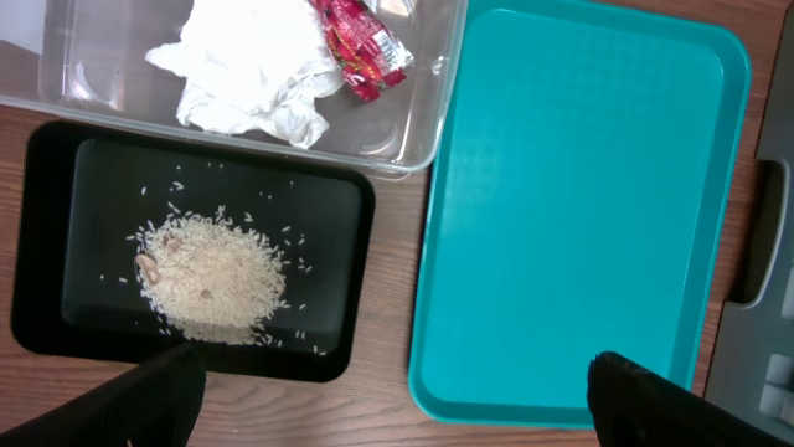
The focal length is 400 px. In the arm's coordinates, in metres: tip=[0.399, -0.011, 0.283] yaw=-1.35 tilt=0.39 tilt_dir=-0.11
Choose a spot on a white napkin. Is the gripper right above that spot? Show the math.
White napkin: pixel (252, 56)
Where the gripper would land: (356, 234)
Gap right in the picture ≈ -0.087 m
Gap up in the picture ≈ 0.151 m
Picture right, in the arm's axes = (cos(yaw), sin(yaw)) = (cos(-1.35), sin(-1.35)) = (0.219, -0.976)
Picture up, in the arm's axes = (-sin(yaw), cos(yaw)) = (0.976, 0.219)
Move = gap right * picture right + gap up * picture up = -0.087 * (0.219, -0.976) + 0.151 * (0.976, 0.219) = (0.128, 0.118) m
Target = tip + move = (0.399, -0.011) + (0.128, 0.118) = (0.527, 0.107) m
Length of the move = sqrt(0.128^2 + 0.118^2) = 0.174 m
Lined up (within 0.02 m)? 0.174 >= 0.02, so no
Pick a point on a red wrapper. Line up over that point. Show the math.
Red wrapper: pixel (374, 56)
Where the gripper would land: (356, 234)
Gap right in the picture ≈ 0.013 m
Gap up in the picture ≈ 0.155 m
Picture right, in the arm's axes = (cos(yaw), sin(yaw)) = (cos(-1.35), sin(-1.35)) = (0.219, -0.976)
Picture up, in the arm's axes = (-sin(yaw), cos(yaw)) = (0.976, 0.219)
Move = gap right * picture right + gap up * picture up = 0.013 * (0.219, -0.976) + 0.155 * (0.976, 0.219) = (0.154, 0.021) m
Target = tip + move = (0.399, -0.011) + (0.154, 0.021) = (0.553, 0.010) m
Length of the move = sqrt(0.154^2 + 0.021^2) = 0.155 m
Already lined up (within 0.02 m)? 0.155 >= 0.02, so no
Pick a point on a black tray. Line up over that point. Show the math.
Black tray: pixel (83, 316)
Where the gripper would land: (356, 234)
Gap right in the picture ≈ -0.245 m
Gap up in the picture ≈ -0.074 m
Picture right, in the arm's axes = (cos(yaw), sin(yaw)) = (cos(-1.35), sin(-1.35)) = (0.219, -0.976)
Picture up, in the arm's axes = (-sin(yaw), cos(yaw)) = (0.976, 0.219)
Move = gap right * picture right + gap up * picture up = -0.245 * (0.219, -0.976) + (-0.074) * (0.976, 0.219) = (-0.126, 0.223) m
Target = tip + move = (0.399, -0.011) + (-0.126, 0.223) = (0.273, 0.212) m
Length of the move = sqrt((-0.126)^2 + 0.223^2) = 0.256 m
Already lined up (within 0.02 m)? 0.256 >= 0.02, so no
